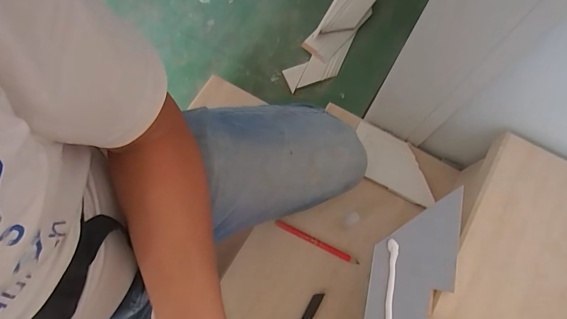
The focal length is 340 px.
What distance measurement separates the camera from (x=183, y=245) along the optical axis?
325 mm

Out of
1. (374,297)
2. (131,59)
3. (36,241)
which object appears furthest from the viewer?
(374,297)

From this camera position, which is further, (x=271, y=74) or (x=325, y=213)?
(x=271, y=74)

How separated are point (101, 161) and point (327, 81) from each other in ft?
2.661

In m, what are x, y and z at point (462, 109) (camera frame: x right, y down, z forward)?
(0.286, -0.079, 0.546)

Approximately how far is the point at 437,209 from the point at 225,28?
964 mm

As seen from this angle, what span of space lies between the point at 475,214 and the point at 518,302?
0.113m

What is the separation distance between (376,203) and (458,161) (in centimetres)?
17.4

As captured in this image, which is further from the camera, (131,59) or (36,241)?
(131,59)

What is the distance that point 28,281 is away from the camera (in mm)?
253

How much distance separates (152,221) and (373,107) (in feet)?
1.539

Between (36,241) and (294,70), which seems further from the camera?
(294,70)

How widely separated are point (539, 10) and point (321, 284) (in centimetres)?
47.7

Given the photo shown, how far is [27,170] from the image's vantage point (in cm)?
20.4

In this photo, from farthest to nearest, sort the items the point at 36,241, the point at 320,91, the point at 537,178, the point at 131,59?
1. the point at 320,91
2. the point at 537,178
3. the point at 131,59
4. the point at 36,241

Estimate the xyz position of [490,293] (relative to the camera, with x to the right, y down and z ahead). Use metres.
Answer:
(0.252, 0.162, 0.416)

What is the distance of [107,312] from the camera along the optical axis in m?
0.367

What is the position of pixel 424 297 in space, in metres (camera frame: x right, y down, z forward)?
(0.169, 0.164, 0.408)

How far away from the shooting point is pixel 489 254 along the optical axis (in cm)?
43.0

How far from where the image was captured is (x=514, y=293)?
417 mm

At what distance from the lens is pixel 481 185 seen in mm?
459

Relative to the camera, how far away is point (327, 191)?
0.521 meters

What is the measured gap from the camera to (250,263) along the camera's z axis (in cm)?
59.7
